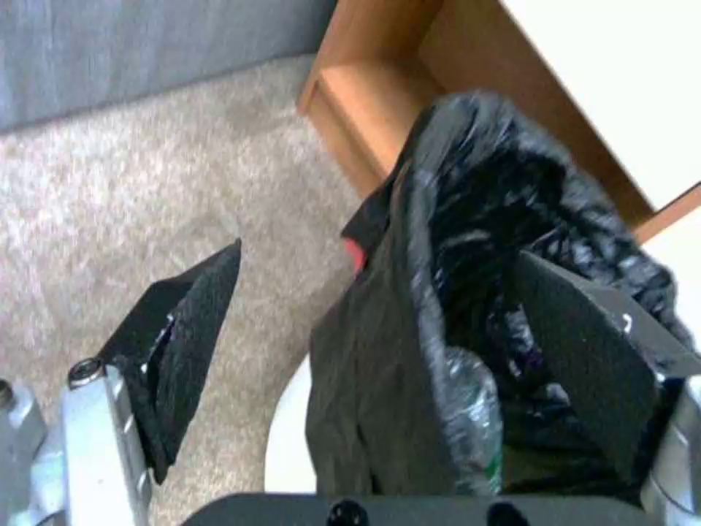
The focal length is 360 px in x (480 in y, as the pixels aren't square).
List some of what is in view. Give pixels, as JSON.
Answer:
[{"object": "clear plastic bottle", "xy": [475, 417]}]

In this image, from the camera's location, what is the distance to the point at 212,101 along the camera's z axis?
477 mm

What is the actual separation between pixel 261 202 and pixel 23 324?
9.66 inches

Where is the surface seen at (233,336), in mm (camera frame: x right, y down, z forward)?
(-119, 57, 367)

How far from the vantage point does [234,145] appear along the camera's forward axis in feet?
1.531

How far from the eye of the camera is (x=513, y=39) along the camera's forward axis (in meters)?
0.610

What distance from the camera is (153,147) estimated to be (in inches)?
15.99

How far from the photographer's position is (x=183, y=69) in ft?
1.431

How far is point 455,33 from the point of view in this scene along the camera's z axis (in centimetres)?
66.0

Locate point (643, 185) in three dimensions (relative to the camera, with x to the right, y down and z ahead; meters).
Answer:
(0.268, -0.052, 0.321)

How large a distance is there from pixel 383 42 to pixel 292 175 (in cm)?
24.0

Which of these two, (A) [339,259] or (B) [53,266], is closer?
(B) [53,266]

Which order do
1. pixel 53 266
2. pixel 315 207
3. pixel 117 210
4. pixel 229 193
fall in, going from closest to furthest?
pixel 53 266, pixel 117 210, pixel 229 193, pixel 315 207

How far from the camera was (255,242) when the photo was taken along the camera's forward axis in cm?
42.5

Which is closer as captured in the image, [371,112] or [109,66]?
[109,66]

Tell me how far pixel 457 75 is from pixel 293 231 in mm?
429

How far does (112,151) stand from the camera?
0.378m

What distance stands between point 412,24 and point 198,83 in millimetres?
365
